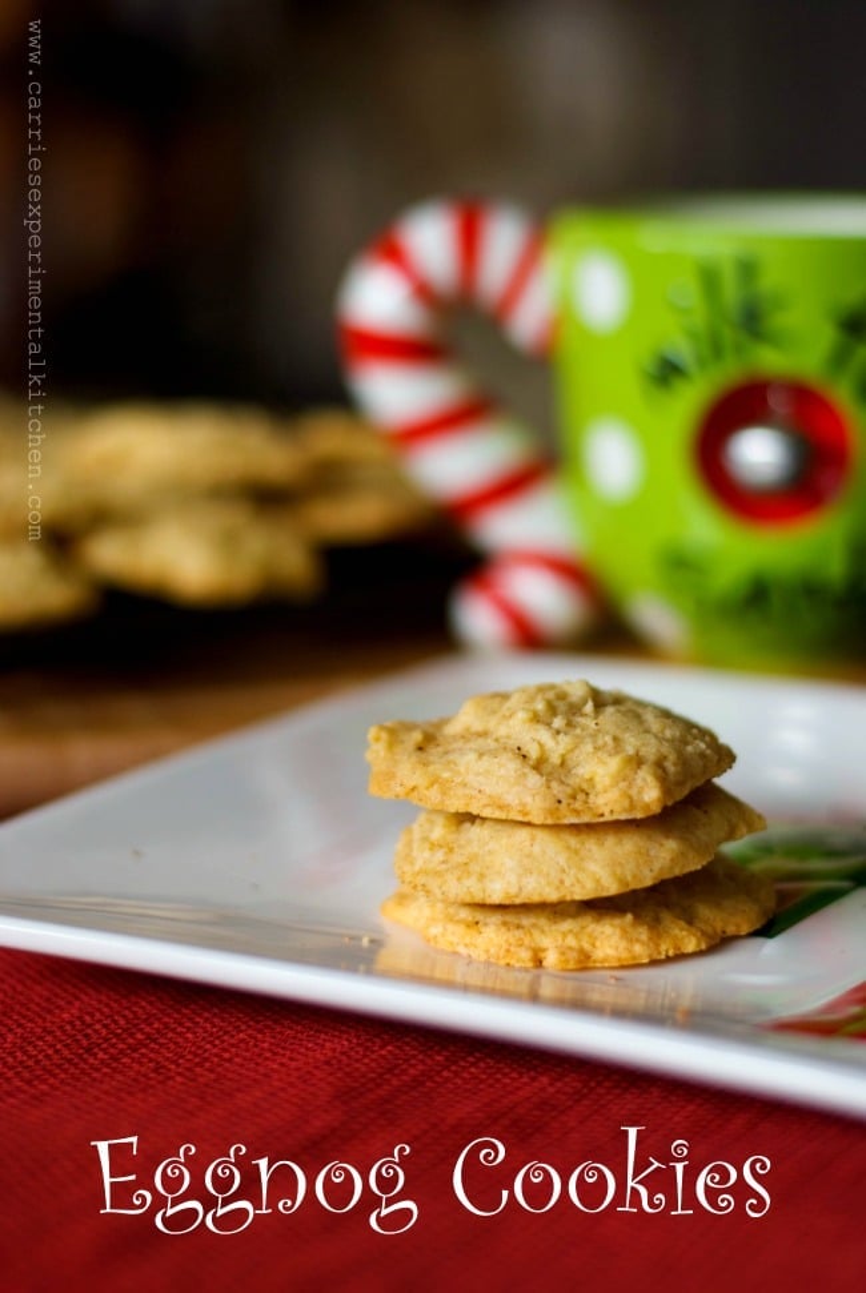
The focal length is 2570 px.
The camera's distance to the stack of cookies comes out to 15 inches.
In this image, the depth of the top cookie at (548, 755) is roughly 15 inches.
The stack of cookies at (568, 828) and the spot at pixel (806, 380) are 7 inches apart.
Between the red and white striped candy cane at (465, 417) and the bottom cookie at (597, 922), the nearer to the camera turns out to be the bottom cookie.
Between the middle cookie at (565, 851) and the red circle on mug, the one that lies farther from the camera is the red circle on mug.
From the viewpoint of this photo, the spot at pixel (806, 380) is 20 inches away.
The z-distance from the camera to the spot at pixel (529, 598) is 23 inches.
